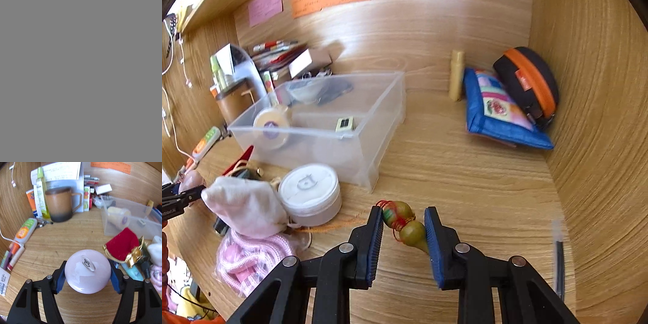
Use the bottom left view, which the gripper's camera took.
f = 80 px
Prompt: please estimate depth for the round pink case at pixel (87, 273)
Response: Around 8.1 cm

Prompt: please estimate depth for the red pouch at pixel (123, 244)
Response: Around 15.1 cm

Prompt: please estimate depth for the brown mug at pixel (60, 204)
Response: Around 20.7 cm

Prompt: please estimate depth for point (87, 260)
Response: Around 8.9 cm

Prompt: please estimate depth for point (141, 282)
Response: Around 5.7 cm

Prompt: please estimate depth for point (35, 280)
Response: Around 12.9 cm

